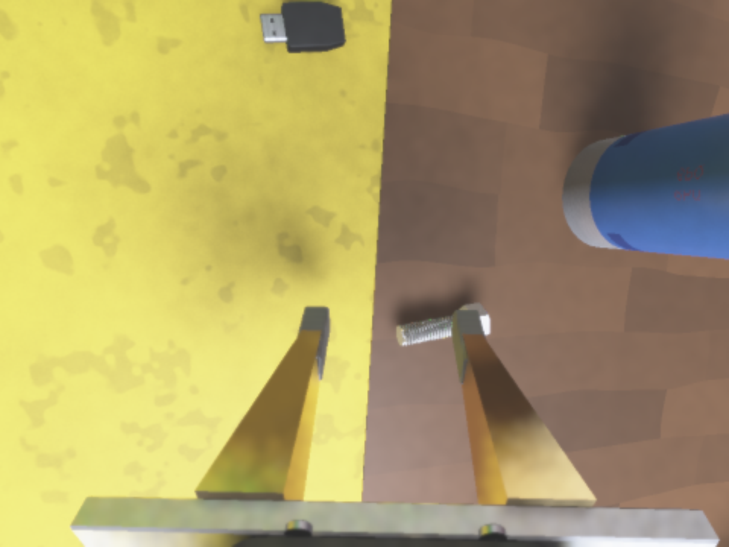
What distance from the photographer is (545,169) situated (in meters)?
0.170

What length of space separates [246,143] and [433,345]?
0.100m

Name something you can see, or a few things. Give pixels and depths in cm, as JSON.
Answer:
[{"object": "plug", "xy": [306, 26], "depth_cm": 13.5}, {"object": "bolt", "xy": [436, 327], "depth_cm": 15.6}]

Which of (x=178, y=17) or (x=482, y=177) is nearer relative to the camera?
(x=178, y=17)

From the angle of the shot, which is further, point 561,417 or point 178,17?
point 561,417

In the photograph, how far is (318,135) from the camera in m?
0.146

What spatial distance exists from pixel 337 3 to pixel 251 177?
0.212ft

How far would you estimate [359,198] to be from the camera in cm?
15.2

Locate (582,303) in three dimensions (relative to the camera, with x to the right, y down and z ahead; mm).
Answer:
(97, 13, 184)

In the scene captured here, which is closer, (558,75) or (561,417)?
(558,75)

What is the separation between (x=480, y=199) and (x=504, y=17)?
6.8 cm

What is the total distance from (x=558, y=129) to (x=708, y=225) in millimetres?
70

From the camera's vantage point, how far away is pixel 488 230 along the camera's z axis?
0.167m

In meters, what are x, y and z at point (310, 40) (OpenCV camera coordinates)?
(-0.017, -0.074, 0.136)

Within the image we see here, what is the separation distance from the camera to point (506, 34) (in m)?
0.158

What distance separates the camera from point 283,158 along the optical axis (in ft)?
0.472

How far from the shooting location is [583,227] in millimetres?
169

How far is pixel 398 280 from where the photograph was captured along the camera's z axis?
0.523 feet
